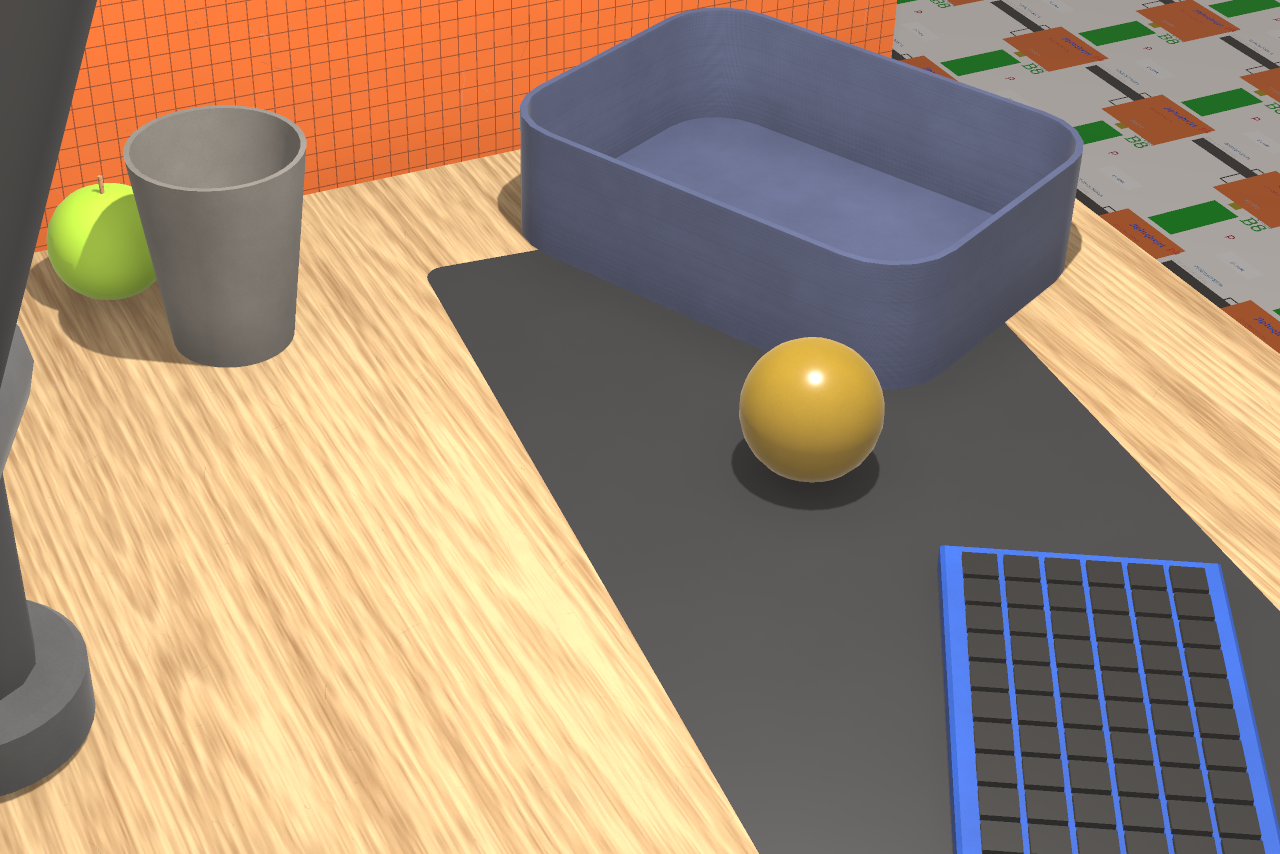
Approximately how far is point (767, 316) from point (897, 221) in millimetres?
162

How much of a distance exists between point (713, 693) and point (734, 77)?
21.07 inches

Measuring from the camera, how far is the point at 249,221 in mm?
1081

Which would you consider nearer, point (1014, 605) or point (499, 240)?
point (1014, 605)

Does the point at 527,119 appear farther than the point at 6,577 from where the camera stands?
Yes

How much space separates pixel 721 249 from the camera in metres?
1.149

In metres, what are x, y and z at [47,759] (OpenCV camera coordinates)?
(-0.242, 0.136, 0.883)

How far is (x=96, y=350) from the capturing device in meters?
1.149

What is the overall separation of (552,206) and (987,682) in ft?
1.387

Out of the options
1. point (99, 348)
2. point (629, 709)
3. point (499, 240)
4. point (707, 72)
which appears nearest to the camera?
point (629, 709)

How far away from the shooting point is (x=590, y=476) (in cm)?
106.8

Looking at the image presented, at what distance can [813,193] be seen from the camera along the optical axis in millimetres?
1298

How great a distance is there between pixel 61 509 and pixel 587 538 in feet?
0.830

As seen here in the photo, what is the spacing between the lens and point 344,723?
92.2 centimetres

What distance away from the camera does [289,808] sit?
0.881m

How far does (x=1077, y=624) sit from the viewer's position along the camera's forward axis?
0.959m

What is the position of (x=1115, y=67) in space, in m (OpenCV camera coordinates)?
(0.690, -0.521, 3.135)

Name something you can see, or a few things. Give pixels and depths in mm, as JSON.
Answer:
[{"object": "ball", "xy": [811, 409], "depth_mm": 1022}, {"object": "cup", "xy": [222, 232], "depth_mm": 1079}]
